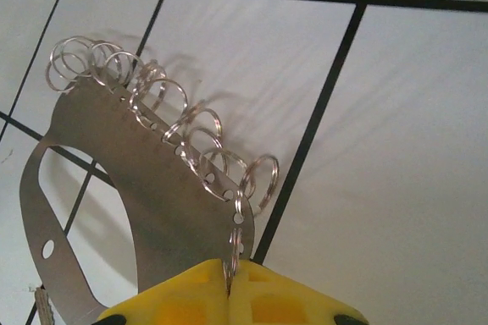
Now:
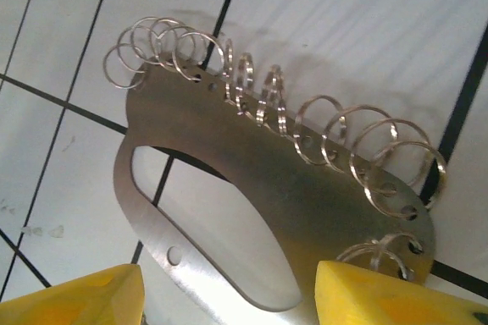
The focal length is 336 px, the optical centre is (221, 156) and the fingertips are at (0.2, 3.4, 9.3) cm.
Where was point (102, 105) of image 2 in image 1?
[39, 122]
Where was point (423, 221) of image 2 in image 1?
[247, 224]
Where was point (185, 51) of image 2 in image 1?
[112, 67]
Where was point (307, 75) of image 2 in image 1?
[198, 97]
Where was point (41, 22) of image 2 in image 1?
out of view
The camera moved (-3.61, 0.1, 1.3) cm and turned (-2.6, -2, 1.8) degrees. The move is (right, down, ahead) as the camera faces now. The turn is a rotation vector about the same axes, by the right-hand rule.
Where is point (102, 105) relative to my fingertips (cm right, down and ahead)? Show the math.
Same point in image 1: (39, 122)
Lens distortion: small
Corrected for the turn = (39, 122) rotated by (2.6, 2, -1.8) degrees = (52, 113)
Parallax in x = 52 - 102 = -50 px
Pixels from centre = 52 - 221 = -169 px
Depth = (focal length × move right - pixels from centre × move ahead) / parallax = (336 × (-3.61) - (-169) × 1.3) / (-50) = (-1212.96 - (-219.7)) / (-50) = -993.26 / (-50) = 19.9 cm
Right of the camera = (x - centre x) × depth / focal length = (102 - 221) × 19.9 / 336 = -7.0 cm
Down from the camera = (y - centre y) × depth / focal length = (105 - 156) × 19.9 / 336 = -3.0 cm
From the fingertips = (right, down, depth) - fingertips = (-7.0, -3.0, 19.9) - (0.2, 3.4, 9.3) = (-7.2, -6.4, 10.6) cm
Would closing now pinch that exact spot? no
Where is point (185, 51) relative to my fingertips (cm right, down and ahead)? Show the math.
Same point in image 1: (112, 67)
Lens distortion: small
Corrected for the turn = (112, 67) rotated by (2.6, 2, -1.8) degrees = (121, 55)
Parallax in x = 121 - 185 = -64 px
Pixels from centre = 121 - 221 = -100 px
Depth = (focal length × move right - pixels from centre × move ahead) / parallax = (336 × (-3.61) - (-100) × 1.3) / (-64) = (-1212.96 - (-130)) / (-64) = -1082.96 / (-64) = 16.9 cm
Right of the camera = (x - centre x) × depth / focal length = (185 - 221) × 16.9 / 336 = -1.8 cm
Down from the camera = (y - centre y) × depth / focal length = (51 - 156) × 16.9 / 336 = -5.3 cm
From the fingertips = (right, down, depth) - fingertips = (-1.8, -5.3, 16.9) - (0.2, 3.4, 9.3) = (-2.0, -8.7, 7.6) cm
Would closing now pinch that exact spot? no
